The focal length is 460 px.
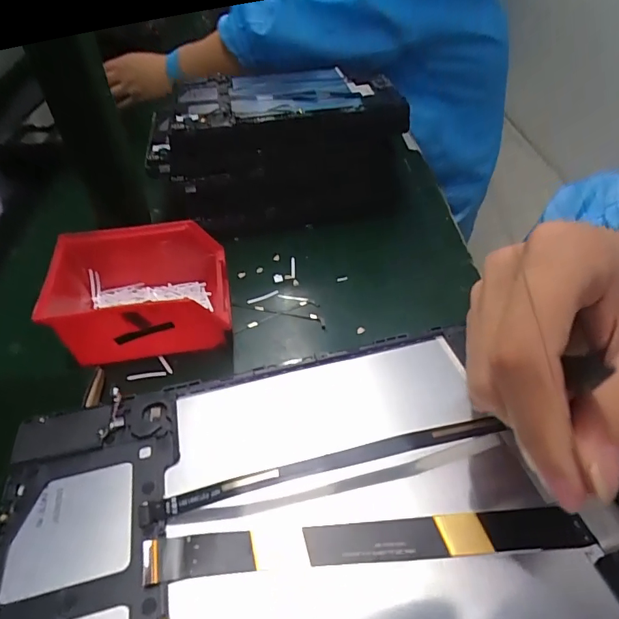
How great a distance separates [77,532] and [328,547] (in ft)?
0.294

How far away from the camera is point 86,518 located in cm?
16.8

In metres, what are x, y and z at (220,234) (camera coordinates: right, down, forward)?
(-0.101, -0.085, 0.520)

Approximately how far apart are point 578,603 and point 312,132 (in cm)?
45.6

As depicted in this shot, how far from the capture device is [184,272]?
0.457 m

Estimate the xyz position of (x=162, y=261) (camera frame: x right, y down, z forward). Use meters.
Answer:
(-0.142, -0.046, 0.444)

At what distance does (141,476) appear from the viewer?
0.179 meters

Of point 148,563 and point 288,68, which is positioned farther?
point 288,68

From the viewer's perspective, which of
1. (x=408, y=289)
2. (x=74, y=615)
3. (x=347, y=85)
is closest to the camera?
(x=74, y=615)

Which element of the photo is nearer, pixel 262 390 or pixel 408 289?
pixel 262 390

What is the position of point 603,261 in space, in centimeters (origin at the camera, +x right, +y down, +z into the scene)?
(8.5, -1.4, 13.4)

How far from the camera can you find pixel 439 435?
177mm

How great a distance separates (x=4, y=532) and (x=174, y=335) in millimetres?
230

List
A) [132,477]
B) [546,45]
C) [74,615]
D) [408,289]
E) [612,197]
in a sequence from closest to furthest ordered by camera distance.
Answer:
[74,615], [132,477], [612,197], [408,289], [546,45]

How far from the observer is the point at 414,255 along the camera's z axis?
1.692ft

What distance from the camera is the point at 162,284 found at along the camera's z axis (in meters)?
0.462

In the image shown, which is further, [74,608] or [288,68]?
[288,68]

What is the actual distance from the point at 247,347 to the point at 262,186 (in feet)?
0.634

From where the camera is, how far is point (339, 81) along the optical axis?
0.566 m

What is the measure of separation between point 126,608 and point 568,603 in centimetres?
13.9

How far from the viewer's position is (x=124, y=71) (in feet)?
2.158

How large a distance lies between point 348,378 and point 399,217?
0.368 metres

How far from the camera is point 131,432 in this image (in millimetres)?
192
